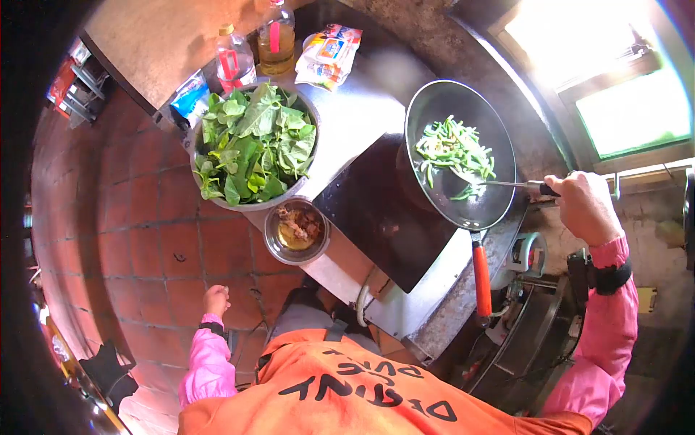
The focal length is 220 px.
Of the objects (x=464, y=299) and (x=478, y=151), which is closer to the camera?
(x=478, y=151)

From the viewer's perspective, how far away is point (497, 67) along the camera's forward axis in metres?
0.421

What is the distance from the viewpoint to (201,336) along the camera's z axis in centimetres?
32.6

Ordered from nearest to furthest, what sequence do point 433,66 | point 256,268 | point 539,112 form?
1. point 539,112
2. point 433,66
3. point 256,268

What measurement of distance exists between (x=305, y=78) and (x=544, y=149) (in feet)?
2.388

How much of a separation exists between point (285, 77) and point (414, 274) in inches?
27.82

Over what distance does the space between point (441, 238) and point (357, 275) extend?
0.255m

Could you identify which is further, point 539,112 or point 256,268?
point 256,268

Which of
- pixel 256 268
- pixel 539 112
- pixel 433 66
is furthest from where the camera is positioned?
pixel 256 268

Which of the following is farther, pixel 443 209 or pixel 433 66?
pixel 433 66

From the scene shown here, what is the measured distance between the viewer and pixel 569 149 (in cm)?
44.4

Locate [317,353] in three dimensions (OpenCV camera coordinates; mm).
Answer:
(-65, 188, 268)

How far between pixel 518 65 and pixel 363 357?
31.09 inches

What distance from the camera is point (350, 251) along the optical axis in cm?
59.8

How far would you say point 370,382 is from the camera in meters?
0.224

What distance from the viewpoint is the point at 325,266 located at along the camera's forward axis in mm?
586

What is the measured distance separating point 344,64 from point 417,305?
739mm

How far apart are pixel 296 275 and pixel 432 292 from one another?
0.813 m

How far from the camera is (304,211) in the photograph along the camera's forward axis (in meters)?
0.563

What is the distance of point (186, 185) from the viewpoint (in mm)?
1027

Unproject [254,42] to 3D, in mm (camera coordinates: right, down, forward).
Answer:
(-333, -537, 451)

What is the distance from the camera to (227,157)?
401 mm

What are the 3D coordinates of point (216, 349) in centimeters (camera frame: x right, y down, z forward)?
(-29.6, 25.9, 31.6)
